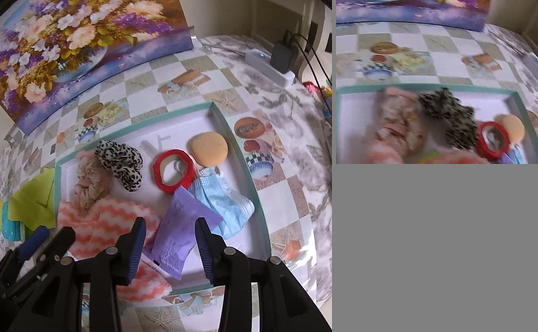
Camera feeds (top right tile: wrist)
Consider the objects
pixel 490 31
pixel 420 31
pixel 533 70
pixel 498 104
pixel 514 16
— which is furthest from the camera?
pixel 514 16

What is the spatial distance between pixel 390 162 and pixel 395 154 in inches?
0.53

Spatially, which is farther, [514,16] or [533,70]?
[514,16]

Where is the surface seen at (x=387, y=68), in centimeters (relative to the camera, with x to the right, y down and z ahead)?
(-8.0, -2.5, 28.5)

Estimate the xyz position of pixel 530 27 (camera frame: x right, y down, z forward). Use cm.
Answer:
(36.5, -23.4, 60.9)

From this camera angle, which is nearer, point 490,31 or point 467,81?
point 467,81

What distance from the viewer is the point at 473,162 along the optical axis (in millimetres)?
149

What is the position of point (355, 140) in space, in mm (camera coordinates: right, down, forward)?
(-98, 67, 187)

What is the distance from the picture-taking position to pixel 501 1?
1.745ft

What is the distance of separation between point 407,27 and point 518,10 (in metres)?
0.431

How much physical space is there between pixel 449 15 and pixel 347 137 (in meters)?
0.364

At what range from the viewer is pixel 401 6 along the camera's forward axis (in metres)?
0.379

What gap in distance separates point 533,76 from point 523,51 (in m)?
0.108

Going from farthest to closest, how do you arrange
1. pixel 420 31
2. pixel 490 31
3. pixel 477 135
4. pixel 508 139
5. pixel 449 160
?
pixel 490 31
pixel 420 31
pixel 508 139
pixel 477 135
pixel 449 160

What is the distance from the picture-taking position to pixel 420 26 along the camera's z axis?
1.320 feet

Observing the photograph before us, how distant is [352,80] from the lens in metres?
0.251

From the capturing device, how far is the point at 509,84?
36.2cm

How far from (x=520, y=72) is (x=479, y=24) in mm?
162

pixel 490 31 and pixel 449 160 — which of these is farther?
pixel 490 31

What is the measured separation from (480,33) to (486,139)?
312mm

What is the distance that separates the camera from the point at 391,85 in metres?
0.227

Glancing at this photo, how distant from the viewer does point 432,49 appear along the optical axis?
351mm

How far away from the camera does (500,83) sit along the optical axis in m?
0.351
